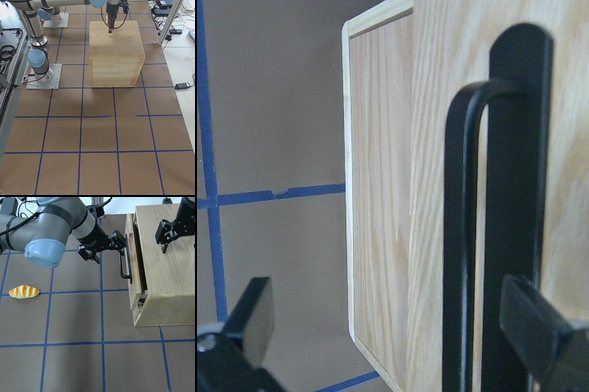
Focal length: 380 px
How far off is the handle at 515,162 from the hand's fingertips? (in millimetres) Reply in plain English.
Distance is 78 mm.

